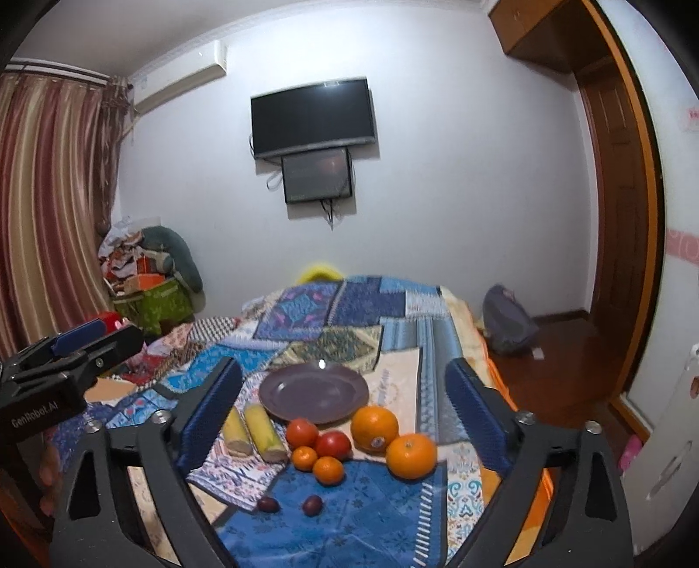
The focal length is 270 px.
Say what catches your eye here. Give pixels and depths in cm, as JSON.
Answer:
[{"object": "empty purple plate", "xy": [313, 393], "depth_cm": 46.9}, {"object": "grey bag", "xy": [509, 319], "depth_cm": 138.3}]

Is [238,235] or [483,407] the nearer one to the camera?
[483,407]

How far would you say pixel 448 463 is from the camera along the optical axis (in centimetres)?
27.4

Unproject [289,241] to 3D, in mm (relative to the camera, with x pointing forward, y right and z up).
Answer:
(1648, -325, 299)

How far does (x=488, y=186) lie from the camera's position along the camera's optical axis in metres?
1.431

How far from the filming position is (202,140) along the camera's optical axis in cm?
148.4

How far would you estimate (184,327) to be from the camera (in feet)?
3.761

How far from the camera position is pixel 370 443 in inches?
12.29

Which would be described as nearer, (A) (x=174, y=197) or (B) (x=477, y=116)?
(B) (x=477, y=116)

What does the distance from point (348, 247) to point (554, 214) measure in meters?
1.514

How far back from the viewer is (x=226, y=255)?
170.1cm

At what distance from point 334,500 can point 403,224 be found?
4.957 ft

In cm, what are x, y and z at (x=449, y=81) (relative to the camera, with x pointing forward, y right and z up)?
(123.9, 69.2, 132.8)

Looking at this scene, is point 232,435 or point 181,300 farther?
point 181,300

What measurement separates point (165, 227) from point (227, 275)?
0.596 metres

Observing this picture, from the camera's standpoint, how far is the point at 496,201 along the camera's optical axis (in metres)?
1.453

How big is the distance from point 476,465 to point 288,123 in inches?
67.19

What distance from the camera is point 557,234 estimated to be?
4.794 ft
